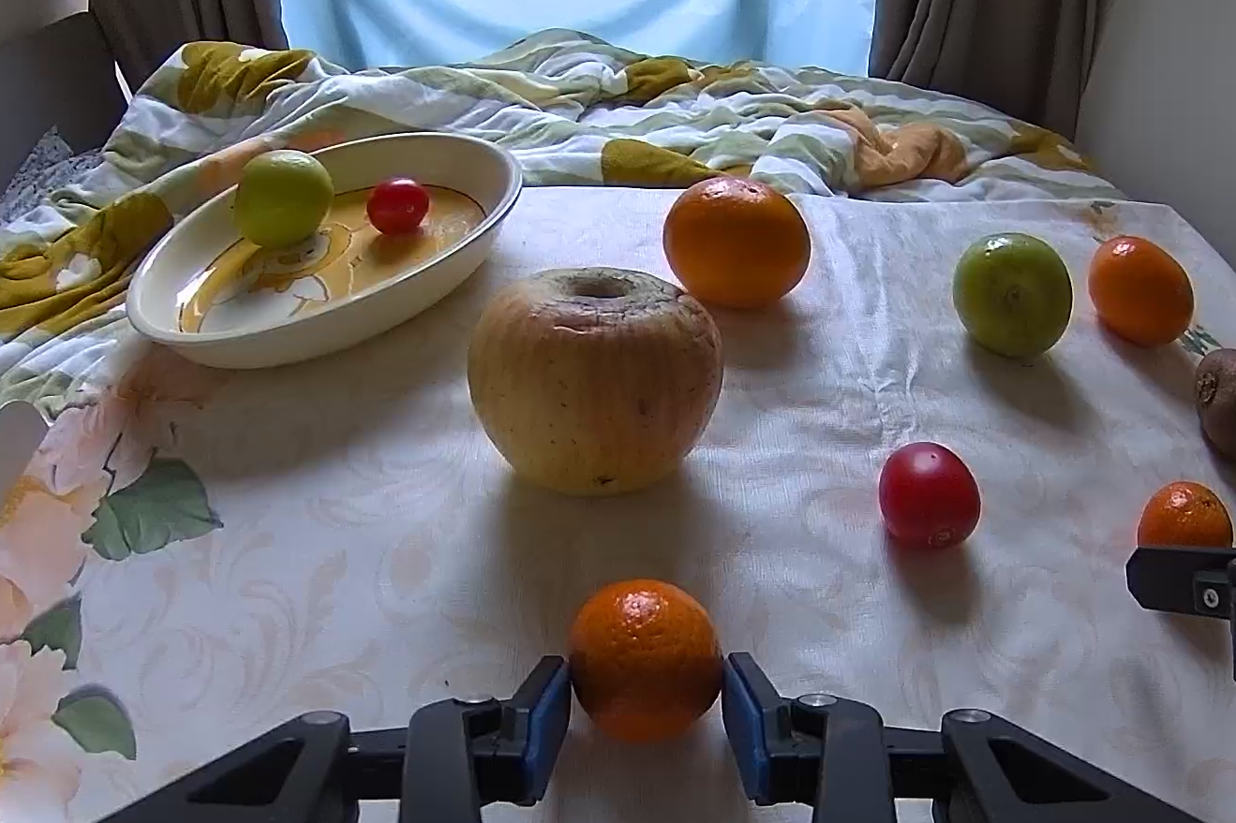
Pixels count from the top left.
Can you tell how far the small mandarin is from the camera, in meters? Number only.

0.135

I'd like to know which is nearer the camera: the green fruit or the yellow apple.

yellow apple

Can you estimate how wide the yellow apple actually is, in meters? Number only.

0.068

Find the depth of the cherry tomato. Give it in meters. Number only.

0.289

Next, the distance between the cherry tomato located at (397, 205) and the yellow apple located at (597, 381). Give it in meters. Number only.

0.197

